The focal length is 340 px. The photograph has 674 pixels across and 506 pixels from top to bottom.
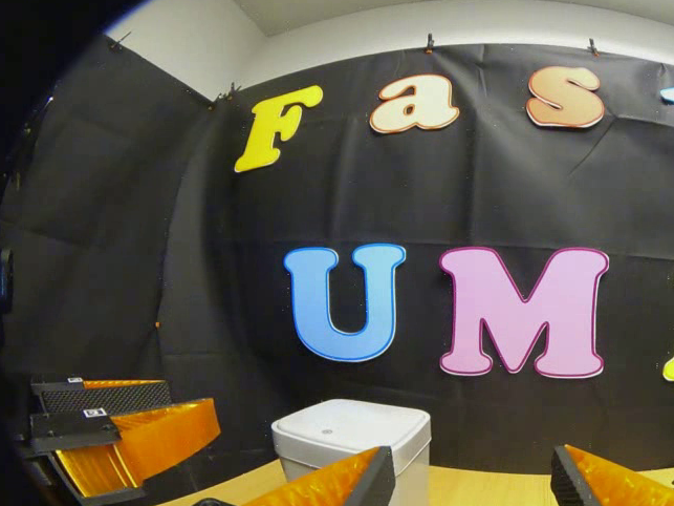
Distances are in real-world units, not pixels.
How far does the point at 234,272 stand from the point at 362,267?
40.4cm

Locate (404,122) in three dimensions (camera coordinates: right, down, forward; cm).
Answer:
(14.3, -38.8, 80.7)

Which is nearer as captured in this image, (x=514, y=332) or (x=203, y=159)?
(x=514, y=332)

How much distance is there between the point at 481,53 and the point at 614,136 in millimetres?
470

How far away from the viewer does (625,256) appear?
19.67 inches

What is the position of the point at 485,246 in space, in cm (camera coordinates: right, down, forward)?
(31.0, -2.2, 65.6)

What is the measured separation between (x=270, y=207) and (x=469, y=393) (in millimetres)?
744

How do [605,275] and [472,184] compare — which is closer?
[605,275]

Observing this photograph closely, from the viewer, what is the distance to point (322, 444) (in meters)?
0.374

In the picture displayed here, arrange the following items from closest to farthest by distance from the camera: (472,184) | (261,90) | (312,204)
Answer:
(472,184) < (312,204) < (261,90)

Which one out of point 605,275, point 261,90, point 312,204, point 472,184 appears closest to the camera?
point 605,275

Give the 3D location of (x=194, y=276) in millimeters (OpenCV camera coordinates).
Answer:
(-394, 52, 853)

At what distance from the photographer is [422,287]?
71.4cm

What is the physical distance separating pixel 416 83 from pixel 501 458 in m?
1.144

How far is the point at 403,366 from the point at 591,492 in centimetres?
69.9

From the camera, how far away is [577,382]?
518 millimetres

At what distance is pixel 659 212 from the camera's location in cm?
47.0

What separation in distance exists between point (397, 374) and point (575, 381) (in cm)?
41.4

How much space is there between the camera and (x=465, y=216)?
27.17 inches

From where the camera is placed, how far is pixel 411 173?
0.772 m

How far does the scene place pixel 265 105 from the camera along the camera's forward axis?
3.420 ft

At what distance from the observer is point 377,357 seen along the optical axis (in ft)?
2.474
